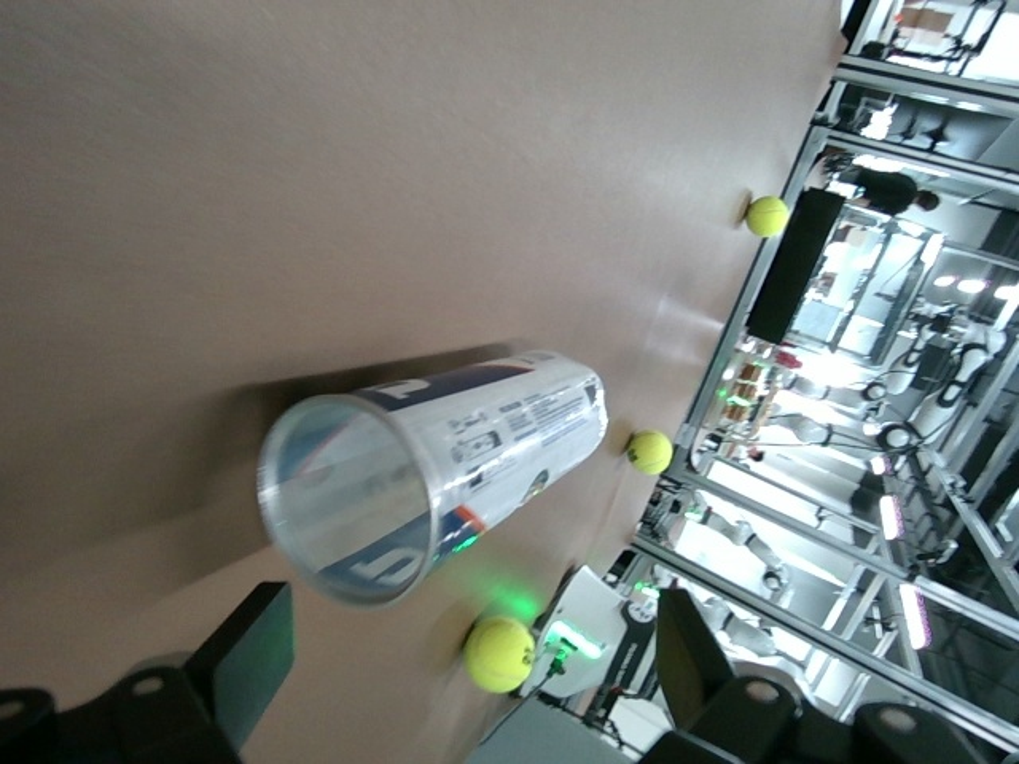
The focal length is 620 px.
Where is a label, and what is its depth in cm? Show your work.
Location: (526, 422)
Endpoints: (439, 376), (474, 541)
Apparent size = sqrt((474 - 439)**2 + (541 - 376)**2) = 169 px
Actual size ~ 6.7 cm
Distance from the camera = focal length * actual size / apparent size = 620 * 6.7 / 169 = 24.6 cm
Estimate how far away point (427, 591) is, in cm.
43.1
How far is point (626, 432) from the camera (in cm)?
89.2
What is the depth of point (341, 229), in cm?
21.3
